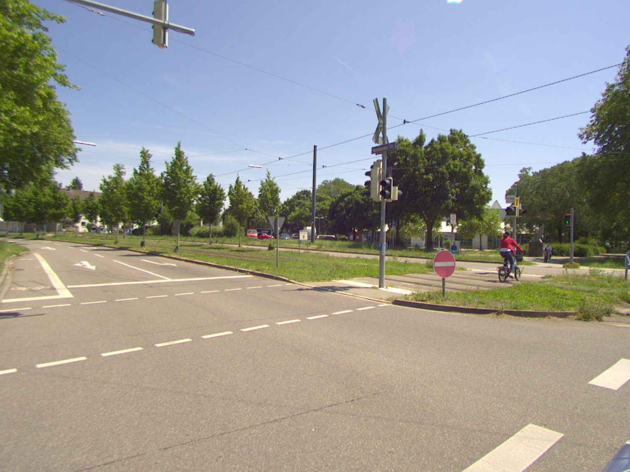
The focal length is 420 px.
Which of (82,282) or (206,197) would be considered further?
(206,197)

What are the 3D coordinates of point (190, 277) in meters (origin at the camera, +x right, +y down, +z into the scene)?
(-4.20, 1.36, 14.00)

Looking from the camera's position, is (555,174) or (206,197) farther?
(555,174)

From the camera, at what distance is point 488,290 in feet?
37.8

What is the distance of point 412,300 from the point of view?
9088 mm

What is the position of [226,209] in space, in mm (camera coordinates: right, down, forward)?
(-8358, -2356, 39115)

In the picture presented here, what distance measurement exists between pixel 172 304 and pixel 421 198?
135 feet

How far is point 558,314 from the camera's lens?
8.02 metres

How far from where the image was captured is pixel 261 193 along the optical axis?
35.9 metres

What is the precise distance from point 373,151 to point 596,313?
6500 mm

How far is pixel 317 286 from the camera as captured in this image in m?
11.9

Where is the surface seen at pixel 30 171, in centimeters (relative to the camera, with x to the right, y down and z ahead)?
(-2941, -639, 4242)

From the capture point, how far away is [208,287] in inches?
457

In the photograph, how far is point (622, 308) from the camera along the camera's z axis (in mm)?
9130

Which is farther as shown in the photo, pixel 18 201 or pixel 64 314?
pixel 18 201

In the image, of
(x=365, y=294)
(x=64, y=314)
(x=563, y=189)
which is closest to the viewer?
(x=64, y=314)

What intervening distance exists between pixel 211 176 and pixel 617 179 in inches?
1487

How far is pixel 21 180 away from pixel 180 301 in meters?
45.2

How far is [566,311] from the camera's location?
8075 mm

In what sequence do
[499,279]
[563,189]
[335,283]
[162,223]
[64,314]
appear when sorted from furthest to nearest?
[162,223], [563,189], [499,279], [335,283], [64,314]

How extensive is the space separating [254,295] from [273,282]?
2729mm

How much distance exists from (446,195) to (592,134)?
13349 millimetres

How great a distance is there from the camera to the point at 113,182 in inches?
1425
